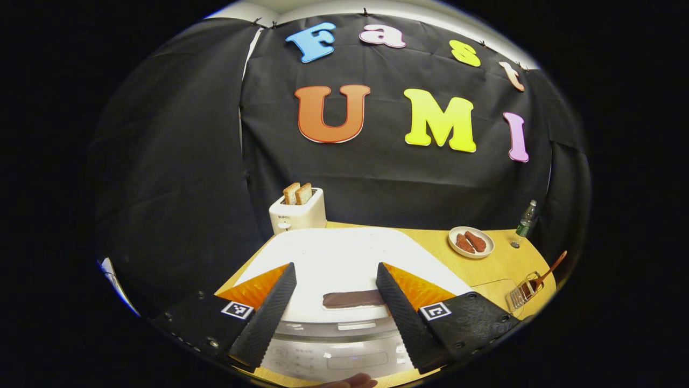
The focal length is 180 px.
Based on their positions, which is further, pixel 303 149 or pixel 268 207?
pixel 268 207

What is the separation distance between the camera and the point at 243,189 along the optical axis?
0.69 metres

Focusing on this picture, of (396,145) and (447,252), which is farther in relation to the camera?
(396,145)

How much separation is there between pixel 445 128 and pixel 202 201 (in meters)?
1.04

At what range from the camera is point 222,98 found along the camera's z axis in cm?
47.2

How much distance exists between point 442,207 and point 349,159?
0.46 meters

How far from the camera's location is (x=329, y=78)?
0.55 meters

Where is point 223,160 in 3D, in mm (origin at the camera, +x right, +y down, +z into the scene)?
(-500, -167, 572)

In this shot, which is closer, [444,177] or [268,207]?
[444,177]

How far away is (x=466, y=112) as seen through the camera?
511 millimetres

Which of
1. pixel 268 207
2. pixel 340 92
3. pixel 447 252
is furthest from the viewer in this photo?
pixel 268 207

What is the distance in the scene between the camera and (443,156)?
596 mm

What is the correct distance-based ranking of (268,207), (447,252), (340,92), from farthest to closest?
(268,207), (340,92), (447,252)

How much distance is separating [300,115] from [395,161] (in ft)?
1.42

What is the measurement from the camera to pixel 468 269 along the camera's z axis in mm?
353

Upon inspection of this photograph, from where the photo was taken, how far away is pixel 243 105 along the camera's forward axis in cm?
58.0

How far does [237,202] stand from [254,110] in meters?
0.48

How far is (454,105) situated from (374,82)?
0.36 metres

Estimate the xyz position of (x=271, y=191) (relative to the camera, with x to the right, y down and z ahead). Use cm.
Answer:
(-33.0, -2.4, 74.1)

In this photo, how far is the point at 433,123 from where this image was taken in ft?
1.84

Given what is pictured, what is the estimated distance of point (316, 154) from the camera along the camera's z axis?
25.35 inches

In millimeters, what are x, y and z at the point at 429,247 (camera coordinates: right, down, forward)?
(282, 192, 488)
